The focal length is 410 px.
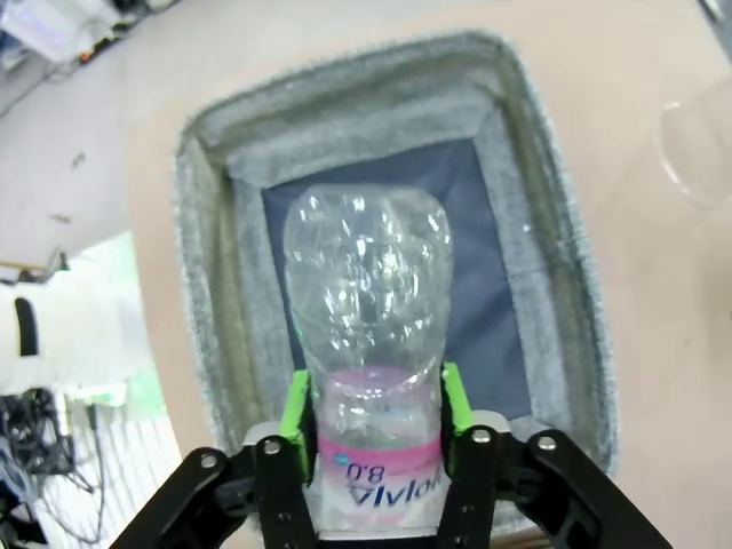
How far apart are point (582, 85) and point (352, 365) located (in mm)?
309

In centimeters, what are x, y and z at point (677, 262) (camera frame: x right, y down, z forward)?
(24.7, -1.9, 26.1)

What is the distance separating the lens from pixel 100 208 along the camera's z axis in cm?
140.0

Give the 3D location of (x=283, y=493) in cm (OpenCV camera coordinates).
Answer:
(-1.9, 4.9, 9.0)

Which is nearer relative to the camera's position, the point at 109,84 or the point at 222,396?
the point at 222,396

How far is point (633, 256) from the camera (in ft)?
0.882

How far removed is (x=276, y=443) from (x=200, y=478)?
0.077 ft

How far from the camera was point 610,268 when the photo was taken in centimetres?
27.2

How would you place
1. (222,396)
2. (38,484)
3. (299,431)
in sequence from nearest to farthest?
(299,431), (222,396), (38,484)

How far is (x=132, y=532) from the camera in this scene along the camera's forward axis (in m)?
0.074

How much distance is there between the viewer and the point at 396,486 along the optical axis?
0.363 ft

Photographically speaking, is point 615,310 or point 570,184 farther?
point 615,310

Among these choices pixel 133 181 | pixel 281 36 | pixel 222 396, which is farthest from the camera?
pixel 281 36

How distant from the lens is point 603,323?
0.619ft

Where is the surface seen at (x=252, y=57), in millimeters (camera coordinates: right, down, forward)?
(-406, -841, 1342)

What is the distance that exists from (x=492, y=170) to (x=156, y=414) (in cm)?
47.1

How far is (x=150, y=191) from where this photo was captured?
339 millimetres

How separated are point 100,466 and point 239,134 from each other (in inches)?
20.44

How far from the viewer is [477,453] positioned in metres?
0.097

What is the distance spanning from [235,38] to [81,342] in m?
1.425

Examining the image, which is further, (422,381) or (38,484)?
(38,484)

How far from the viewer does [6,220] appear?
151.8 centimetres

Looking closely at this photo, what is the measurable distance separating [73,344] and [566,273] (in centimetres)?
46.5
